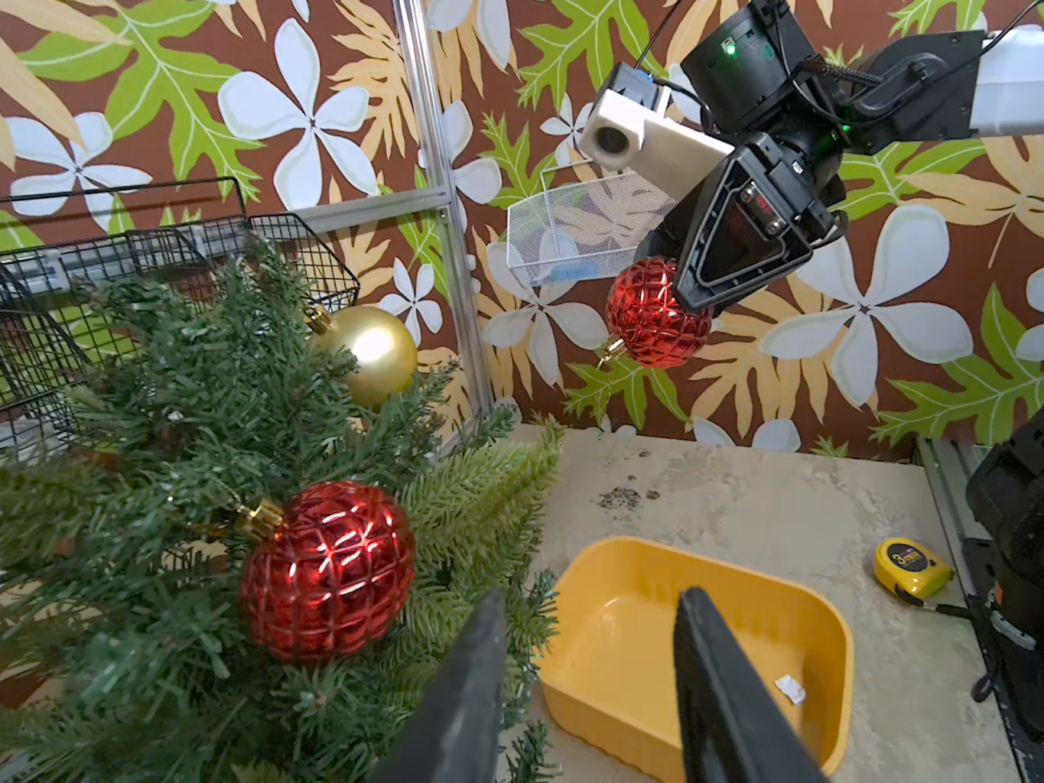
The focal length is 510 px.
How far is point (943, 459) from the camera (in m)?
0.681
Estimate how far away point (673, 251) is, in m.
0.318
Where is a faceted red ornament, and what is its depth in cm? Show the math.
Location: (327, 576)
Endpoints: (275, 532), (392, 622)
Span in the image = √((392 - 275)² + (622 - 532)²) = 148 px
True span ≈ 4.7 cm
Depth = focal length · true span / span in the image = 510 · 4.7 / 148 = 16.2 cm
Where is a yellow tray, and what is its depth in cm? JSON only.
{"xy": [607, 672], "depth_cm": 45.7}
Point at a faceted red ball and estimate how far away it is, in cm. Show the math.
Location: (658, 328)
Endpoints: (624, 270), (687, 358)
Span in the image = √((687 - 624)² + (358 - 270)²) = 108 px
True span ≈ 5.2 cm
Depth = focal length · true span / span in the image = 510 · 5.2 / 108 = 24.6 cm
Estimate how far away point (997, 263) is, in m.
0.621
